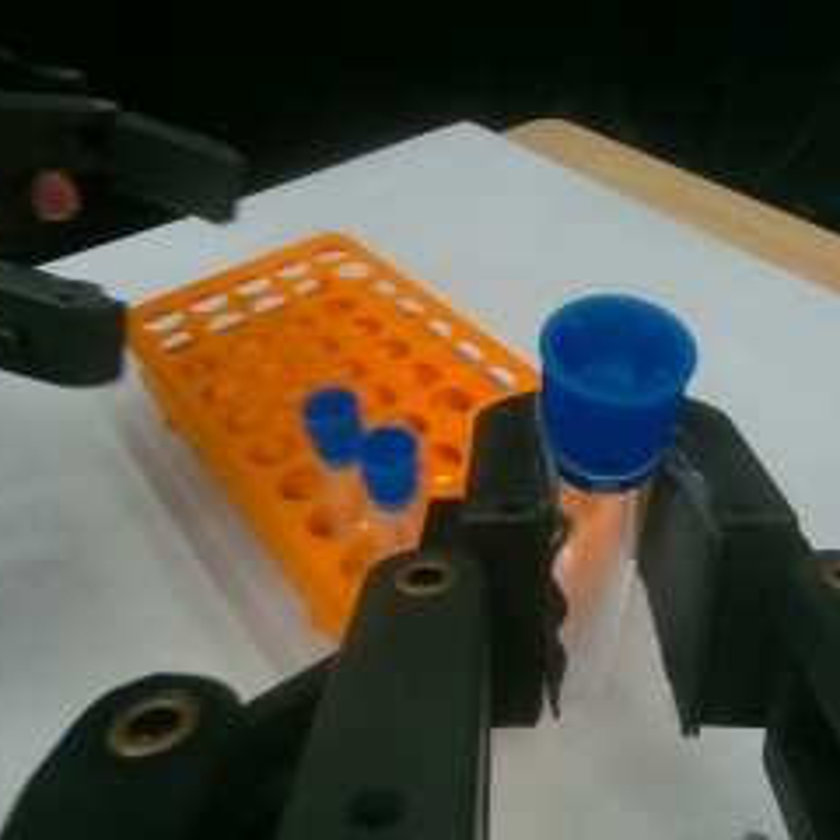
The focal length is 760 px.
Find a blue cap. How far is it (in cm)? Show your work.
Position in the image: (617, 341)
Opposite edges: (617, 295), (617, 488)
Size in pixels = 488 − 295 = 193 px
Actual size ≈ 2.0 cm
Depth = focal length × actual size ÷ size in pixels = 760 × 2.0 ÷ 193 = 7.9 cm
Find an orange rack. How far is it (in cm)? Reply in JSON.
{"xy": [306, 320], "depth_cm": 35.4}
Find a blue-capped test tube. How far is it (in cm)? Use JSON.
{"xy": [334, 407], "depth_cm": 20.7}
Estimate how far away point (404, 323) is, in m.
0.347
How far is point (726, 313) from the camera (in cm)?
43.1
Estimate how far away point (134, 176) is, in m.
0.246
